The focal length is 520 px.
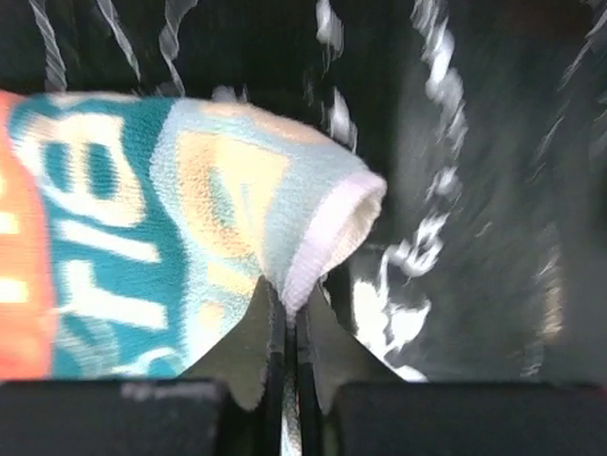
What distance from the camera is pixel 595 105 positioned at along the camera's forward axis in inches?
7.33

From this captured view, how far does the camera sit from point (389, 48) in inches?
7.24

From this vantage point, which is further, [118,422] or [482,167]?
[482,167]

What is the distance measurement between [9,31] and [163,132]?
0.082m

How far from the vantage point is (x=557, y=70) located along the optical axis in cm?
18.4

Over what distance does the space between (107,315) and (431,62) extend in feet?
0.492

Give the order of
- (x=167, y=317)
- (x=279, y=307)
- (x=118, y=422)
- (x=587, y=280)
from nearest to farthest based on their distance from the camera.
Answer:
(x=118, y=422) → (x=279, y=307) → (x=167, y=317) → (x=587, y=280)

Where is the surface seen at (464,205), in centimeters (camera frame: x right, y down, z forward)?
(6.2, -0.9, 19.9)

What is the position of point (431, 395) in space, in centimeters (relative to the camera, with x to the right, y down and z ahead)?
(0.8, 1.1, 3.4)

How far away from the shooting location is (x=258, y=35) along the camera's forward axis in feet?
0.605

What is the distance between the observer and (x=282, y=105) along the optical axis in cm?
19.1

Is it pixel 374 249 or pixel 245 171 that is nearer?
pixel 245 171

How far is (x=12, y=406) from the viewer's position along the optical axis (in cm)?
3.3

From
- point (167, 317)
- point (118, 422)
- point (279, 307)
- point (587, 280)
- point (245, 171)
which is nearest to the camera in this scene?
point (118, 422)

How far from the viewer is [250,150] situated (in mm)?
149

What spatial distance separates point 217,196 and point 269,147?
0.024 metres

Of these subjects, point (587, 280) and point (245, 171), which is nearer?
point (245, 171)

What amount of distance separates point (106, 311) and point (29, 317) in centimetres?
3.4

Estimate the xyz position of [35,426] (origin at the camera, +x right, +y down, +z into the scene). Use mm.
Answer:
(-17, 12, 32)

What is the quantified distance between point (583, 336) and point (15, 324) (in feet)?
0.749

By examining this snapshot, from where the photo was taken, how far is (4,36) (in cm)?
18.8

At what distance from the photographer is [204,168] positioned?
0.518 feet

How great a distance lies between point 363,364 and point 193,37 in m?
0.144
